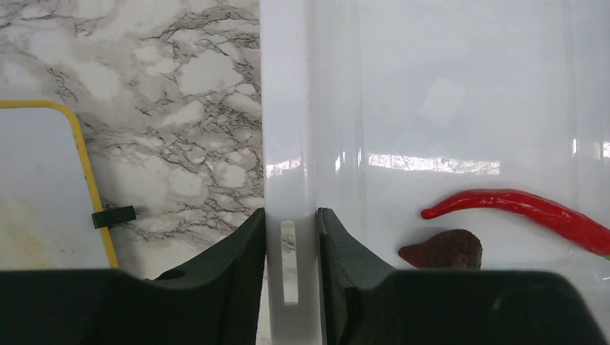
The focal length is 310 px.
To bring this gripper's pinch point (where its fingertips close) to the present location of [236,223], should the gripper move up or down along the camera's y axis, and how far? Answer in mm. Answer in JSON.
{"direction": "down", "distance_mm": 24}

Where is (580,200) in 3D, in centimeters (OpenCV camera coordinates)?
(25.1, 2.2, 28.3)

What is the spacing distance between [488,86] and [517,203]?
107 mm

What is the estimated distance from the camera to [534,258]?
28.2 centimetres

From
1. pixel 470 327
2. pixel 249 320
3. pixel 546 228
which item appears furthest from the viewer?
pixel 546 228

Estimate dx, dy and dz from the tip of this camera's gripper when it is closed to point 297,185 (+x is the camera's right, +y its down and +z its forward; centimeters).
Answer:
(0.3, -1.5, -1.0)

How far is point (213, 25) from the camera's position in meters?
0.286

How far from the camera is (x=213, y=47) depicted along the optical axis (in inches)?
11.23

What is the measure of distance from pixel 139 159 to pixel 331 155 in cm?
17.6

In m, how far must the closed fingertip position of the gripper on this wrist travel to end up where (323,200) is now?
0.134

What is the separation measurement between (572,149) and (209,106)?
1.102 feet

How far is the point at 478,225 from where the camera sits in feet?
0.921

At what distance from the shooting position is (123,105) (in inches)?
11.27

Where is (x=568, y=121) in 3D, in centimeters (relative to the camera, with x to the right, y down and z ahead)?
(23.9, -5.1, 28.3)

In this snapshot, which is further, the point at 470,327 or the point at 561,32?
the point at 561,32

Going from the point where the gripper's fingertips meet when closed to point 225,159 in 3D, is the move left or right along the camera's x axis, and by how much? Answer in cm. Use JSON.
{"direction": "left", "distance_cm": 6.8}

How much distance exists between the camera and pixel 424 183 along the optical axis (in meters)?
0.281

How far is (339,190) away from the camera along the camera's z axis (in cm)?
28.2

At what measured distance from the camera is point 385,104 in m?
0.282

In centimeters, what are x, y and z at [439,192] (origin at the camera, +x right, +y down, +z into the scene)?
(11.9, 1.5, 28.0)

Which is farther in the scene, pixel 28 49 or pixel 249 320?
pixel 28 49

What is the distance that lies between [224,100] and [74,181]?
5.51 inches

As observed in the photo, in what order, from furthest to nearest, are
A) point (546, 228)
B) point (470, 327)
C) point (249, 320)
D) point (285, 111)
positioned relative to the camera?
point (546, 228) → point (285, 111) → point (249, 320) → point (470, 327)

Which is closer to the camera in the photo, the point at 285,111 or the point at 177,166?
the point at 285,111

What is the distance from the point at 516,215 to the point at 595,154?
93 mm

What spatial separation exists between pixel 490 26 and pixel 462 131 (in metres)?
0.101

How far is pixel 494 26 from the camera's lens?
0.282 metres
